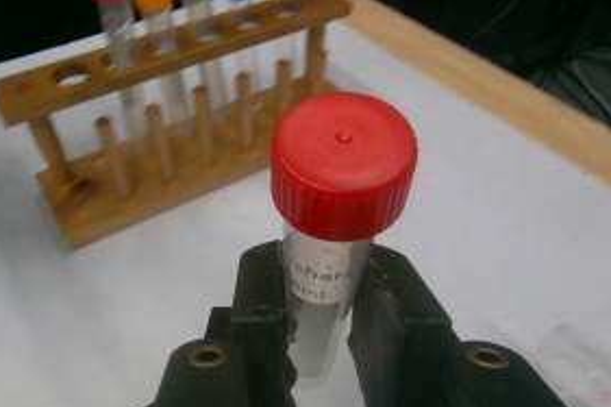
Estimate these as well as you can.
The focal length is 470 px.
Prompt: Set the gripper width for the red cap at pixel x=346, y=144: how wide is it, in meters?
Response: 0.017 meters

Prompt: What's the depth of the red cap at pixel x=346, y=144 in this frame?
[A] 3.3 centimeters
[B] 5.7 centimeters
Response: [B] 5.7 centimeters

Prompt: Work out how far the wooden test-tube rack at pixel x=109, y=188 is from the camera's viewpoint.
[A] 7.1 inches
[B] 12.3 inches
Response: [B] 12.3 inches

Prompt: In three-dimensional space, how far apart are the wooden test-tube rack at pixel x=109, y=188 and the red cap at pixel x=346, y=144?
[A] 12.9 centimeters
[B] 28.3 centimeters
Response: [B] 28.3 centimeters

